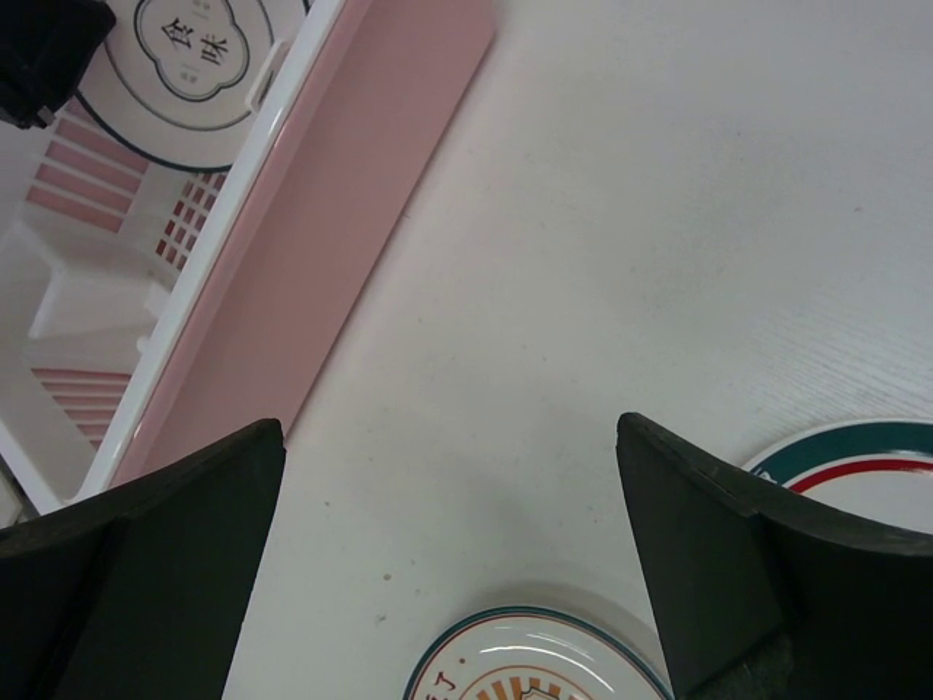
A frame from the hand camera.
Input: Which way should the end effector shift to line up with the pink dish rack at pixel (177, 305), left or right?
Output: Left.
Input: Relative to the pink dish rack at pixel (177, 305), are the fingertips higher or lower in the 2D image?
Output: Lower.
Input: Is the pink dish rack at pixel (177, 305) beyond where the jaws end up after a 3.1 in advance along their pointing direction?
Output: Yep.
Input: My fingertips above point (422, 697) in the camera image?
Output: Yep.
